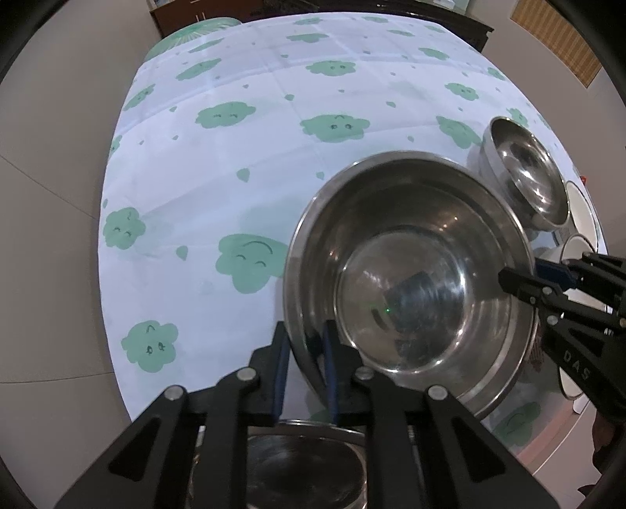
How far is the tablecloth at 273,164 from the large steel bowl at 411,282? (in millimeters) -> 153
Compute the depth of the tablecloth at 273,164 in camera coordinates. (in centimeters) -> 19.8
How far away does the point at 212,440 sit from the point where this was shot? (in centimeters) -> 4.8
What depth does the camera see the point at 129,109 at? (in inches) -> 9.3
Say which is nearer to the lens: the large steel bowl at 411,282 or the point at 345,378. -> point at 345,378
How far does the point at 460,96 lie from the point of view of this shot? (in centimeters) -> 22.6
